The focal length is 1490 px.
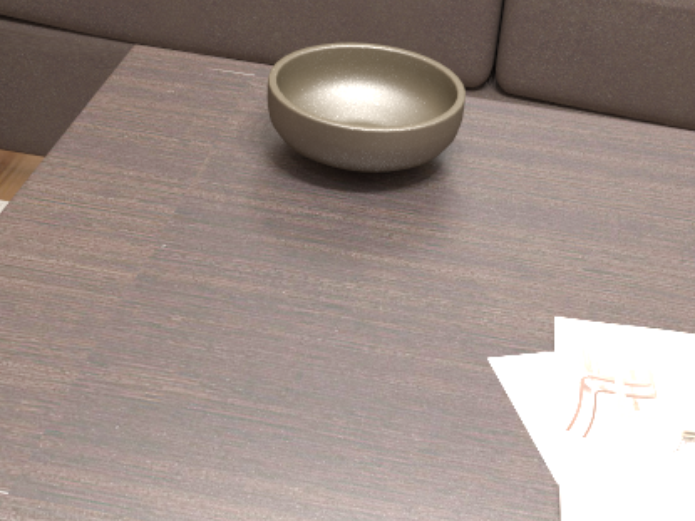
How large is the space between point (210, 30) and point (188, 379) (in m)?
1.22

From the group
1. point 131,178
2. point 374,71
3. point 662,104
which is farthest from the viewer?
point 662,104

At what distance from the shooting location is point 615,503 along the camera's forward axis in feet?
3.92

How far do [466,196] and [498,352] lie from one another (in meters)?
0.28

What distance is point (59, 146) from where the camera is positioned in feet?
5.33

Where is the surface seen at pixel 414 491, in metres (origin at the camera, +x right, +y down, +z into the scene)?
(0.05, 0.18, 1.20)

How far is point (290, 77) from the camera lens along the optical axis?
1686 mm

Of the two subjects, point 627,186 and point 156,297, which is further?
point 627,186

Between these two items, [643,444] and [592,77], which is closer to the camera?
[643,444]

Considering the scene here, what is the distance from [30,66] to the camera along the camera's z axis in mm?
2531

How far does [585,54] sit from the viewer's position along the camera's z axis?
232cm

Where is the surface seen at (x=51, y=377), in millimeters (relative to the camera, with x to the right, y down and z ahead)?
(-253, 99, 1285)

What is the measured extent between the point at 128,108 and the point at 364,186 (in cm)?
31

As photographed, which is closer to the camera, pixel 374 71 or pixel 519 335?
pixel 519 335

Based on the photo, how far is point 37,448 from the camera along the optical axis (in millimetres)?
1208

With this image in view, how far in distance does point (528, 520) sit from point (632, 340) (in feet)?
0.89

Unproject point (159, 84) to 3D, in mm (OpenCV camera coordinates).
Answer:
(-225, -211, 1772)

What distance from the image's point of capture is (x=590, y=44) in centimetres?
231

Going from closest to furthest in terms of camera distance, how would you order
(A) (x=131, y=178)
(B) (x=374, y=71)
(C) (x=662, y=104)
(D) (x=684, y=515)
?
(D) (x=684, y=515), (A) (x=131, y=178), (B) (x=374, y=71), (C) (x=662, y=104)

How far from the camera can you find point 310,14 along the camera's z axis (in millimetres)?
2370

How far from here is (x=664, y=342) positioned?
1387mm

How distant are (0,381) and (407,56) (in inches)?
26.0

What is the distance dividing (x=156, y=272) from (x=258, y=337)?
0.46 ft
